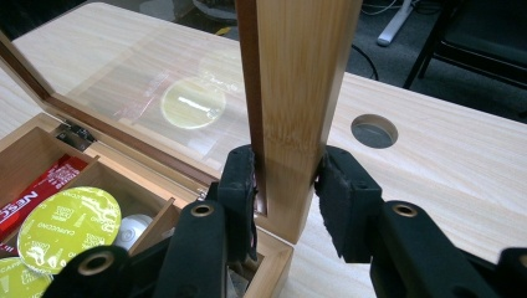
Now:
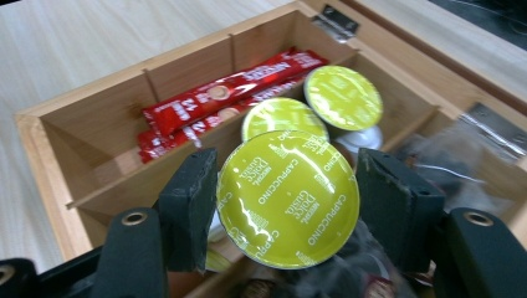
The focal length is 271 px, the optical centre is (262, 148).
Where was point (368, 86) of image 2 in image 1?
[105, 199]
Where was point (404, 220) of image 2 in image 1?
on the gripper
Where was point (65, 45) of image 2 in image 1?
out of view
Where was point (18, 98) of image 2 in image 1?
out of view
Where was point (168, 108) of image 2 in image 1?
out of view
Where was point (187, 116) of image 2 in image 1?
out of view
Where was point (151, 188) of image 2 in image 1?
out of view
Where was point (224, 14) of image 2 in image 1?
[15, 123]
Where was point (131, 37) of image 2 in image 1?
out of view
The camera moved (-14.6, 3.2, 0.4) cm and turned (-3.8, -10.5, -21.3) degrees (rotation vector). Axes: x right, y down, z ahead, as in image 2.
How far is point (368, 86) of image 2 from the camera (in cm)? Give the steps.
Match in image 1: (105, 199)
Lens distortion: small
Without the rotation = (105, 199) rotated by (3.8, 10.5, 21.3) degrees = (161, 131)
Shift in x = 161 - 368 = -207 px
Pixels from centre = 161 - 262 = -101 px
Depth = (focal length * move right - pixels from centre * move ahead) / shift = (271 * (-14.6) - (-101) * 0.4) / (-207) = (-3956.6 - (-40.4)) / (-207) = -3916.2 / (-207) = 18.9 cm
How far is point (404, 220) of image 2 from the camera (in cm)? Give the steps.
Match in image 1: it moves with the camera, so can't triangulate
Depth by eye ≈ 7.1 cm
